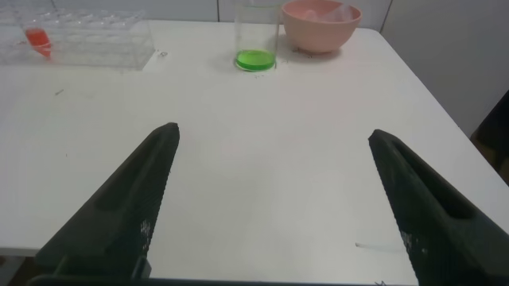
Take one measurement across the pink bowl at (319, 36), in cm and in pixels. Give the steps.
Physical span ~ 12.6 cm
Edge pixels: (285, 26), (356, 26)
Span in pixels = 356 - 285 = 71 px
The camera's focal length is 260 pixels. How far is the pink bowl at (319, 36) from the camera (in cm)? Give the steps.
Depth = focal length * physical span / span in pixels = 260 * 12.6 / 71 = 46.1 cm
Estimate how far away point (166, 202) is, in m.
0.26
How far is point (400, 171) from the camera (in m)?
0.10
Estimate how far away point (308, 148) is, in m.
0.32
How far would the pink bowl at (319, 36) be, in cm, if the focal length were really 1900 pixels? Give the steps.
Depth = focal length * physical span / span in pixels = 1900 * 12.6 / 71 = 337.2 cm
